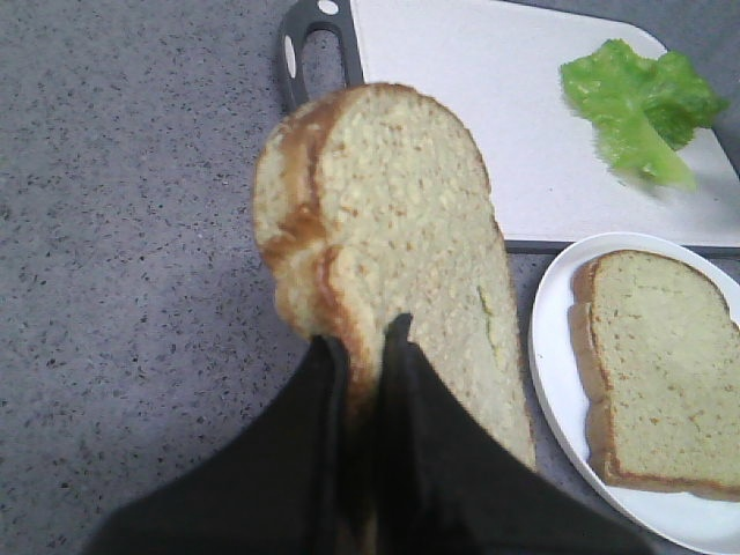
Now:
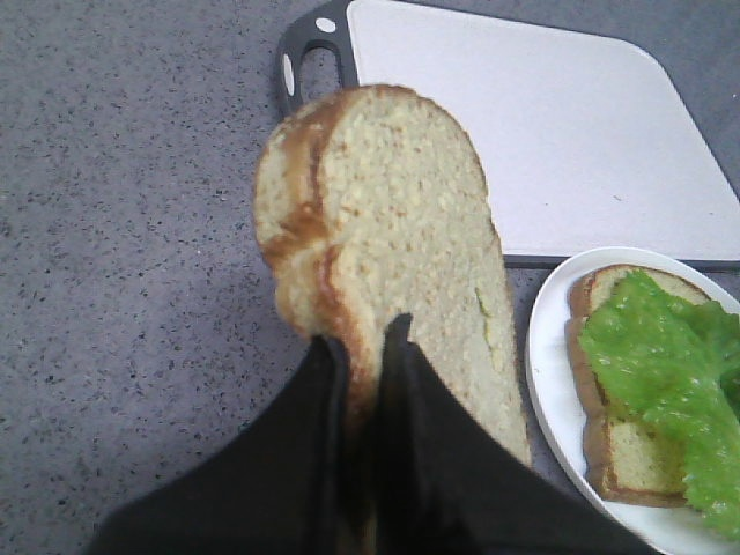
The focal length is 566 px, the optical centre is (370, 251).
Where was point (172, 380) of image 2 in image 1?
[174, 364]
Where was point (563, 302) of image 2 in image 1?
[567, 288]
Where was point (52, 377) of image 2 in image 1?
[54, 361]
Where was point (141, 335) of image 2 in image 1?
[143, 319]
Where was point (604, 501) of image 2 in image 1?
[606, 486]
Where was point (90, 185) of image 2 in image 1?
[90, 168]
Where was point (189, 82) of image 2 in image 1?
[189, 64]
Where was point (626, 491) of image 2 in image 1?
[628, 476]
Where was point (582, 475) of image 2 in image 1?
[584, 460]
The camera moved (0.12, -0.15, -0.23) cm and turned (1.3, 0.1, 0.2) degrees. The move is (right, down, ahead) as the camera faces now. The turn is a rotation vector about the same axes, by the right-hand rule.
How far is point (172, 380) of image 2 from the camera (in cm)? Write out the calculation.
In image 1: (174, 364)
Lens distortion: small
Without the rotation = (174, 364) rotated by (-1.3, -0.1, -0.2) degrees = (172, 378)
Shift in y = 378 - 380 = -2 px, too small to triangulate
Depth ~ 26.5 cm
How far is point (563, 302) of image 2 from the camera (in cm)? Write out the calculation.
In image 1: (567, 288)
Lens distortion: small
Without the rotation = (567, 288) rotated by (-1.3, -0.1, -0.2) degrees = (566, 300)
Shift in x = 566 - 563 = 3 px, too small to triangulate
Depth ~ 34.9 cm
